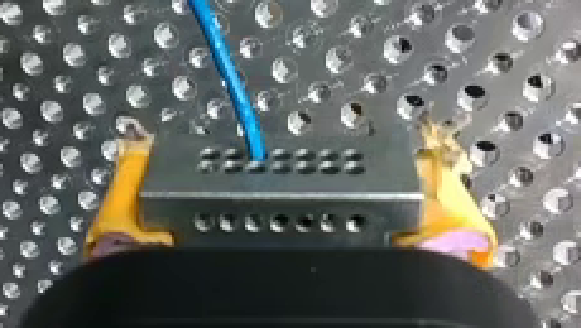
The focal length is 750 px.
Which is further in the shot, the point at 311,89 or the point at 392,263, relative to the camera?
the point at 311,89

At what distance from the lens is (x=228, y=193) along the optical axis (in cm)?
11.5

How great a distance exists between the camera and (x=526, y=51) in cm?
23.3

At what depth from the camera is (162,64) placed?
27.4 cm

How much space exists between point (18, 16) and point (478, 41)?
17.0 cm

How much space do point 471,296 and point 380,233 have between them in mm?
36

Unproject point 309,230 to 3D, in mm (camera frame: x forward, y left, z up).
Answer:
(119, -3, -10)

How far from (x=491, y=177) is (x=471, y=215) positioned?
0.461 feet

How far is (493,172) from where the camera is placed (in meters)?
0.26

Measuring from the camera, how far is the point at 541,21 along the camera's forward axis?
0.23m

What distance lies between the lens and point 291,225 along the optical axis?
4.64 inches

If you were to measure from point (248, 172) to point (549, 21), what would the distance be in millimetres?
144

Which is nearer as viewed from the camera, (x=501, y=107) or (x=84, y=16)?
(x=501, y=107)

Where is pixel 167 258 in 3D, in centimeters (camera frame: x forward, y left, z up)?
(8.6, 1.4, -1.1)

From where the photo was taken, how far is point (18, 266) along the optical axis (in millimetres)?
345

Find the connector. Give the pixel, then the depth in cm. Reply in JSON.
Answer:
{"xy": [274, 172], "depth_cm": 12.0}

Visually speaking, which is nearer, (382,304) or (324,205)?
(382,304)

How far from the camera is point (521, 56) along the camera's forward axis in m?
0.23
